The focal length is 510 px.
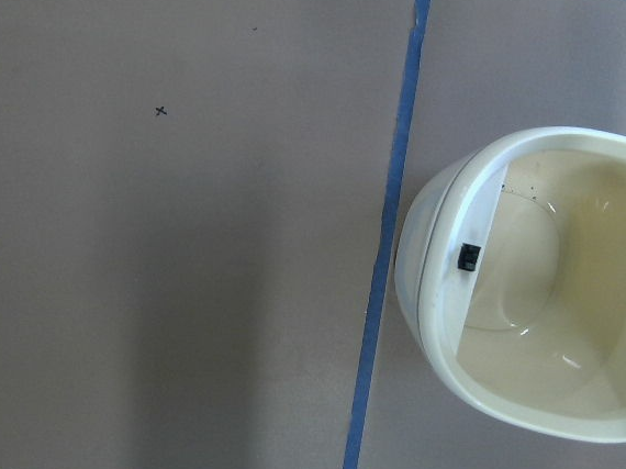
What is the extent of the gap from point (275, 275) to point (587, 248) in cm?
21.0

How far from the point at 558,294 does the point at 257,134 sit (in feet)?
0.780

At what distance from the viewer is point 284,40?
0.351 metres

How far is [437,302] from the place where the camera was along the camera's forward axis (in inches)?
8.70

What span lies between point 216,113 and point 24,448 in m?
0.279

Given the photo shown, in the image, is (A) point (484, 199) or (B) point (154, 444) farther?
(B) point (154, 444)

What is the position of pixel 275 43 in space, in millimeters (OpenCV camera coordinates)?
(-26, -132, 351)

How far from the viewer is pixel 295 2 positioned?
35.0 centimetres

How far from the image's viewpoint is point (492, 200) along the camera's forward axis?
226 mm

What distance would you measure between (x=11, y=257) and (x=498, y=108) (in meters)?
0.357

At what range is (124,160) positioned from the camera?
35.7 centimetres

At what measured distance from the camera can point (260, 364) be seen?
36.3 centimetres

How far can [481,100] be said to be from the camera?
350 millimetres

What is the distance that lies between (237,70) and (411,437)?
287 millimetres

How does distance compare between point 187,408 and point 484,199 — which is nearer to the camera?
point 484,199

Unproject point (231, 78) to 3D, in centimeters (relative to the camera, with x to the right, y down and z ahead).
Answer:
(-5.7, -10.8, 35.3)

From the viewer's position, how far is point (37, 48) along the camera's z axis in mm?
355

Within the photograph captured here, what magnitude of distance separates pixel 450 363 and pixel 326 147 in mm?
183

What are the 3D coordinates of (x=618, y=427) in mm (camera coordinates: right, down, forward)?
(143, 90, 234)

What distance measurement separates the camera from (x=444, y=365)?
22.2 cm
